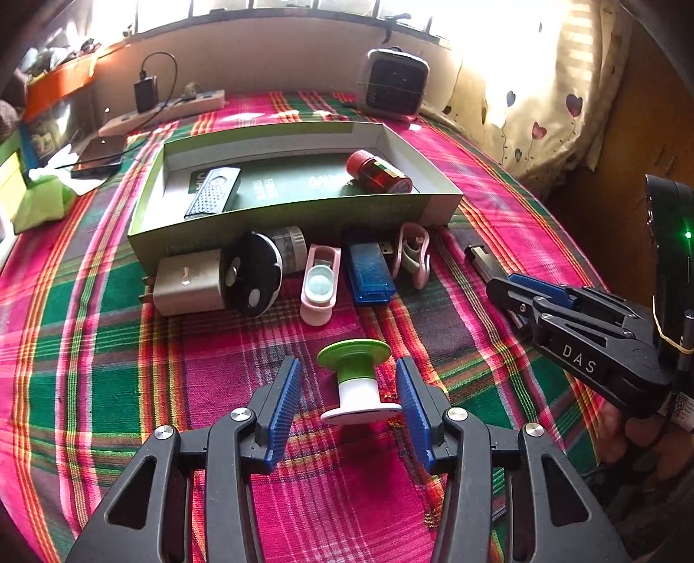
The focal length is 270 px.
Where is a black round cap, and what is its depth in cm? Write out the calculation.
Pixel: (253, 273)
Edges: (246, 316), (260, 233)
Size in pixels = √((260 − 246)² + (316 − 233)²) = 84 px
Actual size ≈ 4.4 cm
Distance = focal length × actual size ÷ size in pixels = 270 × 4.4 ÷ 84 = 14.1 cm
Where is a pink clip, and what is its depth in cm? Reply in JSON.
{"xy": [320, 283], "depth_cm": 13.5}
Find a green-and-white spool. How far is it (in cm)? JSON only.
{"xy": [356, 380], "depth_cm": 10.5}
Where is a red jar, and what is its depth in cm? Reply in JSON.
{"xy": [377, 171], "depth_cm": 20.0}
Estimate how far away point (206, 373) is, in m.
0.12
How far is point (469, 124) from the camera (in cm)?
54.6
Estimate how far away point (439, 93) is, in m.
0.53
